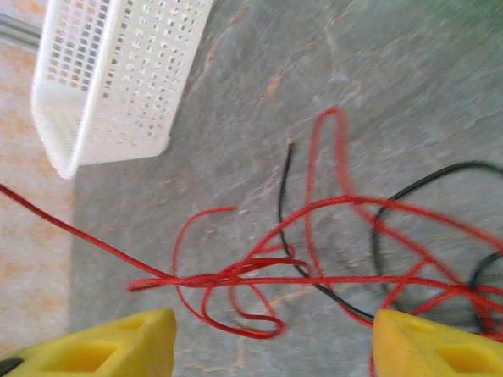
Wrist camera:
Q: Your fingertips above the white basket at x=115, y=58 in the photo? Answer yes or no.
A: no
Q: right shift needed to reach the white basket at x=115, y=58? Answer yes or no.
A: no
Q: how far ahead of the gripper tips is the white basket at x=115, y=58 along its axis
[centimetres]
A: approximately 24.1 cm
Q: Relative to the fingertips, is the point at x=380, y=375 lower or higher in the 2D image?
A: lower
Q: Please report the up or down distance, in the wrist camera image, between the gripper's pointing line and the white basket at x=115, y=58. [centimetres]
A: up: 5.8 cm
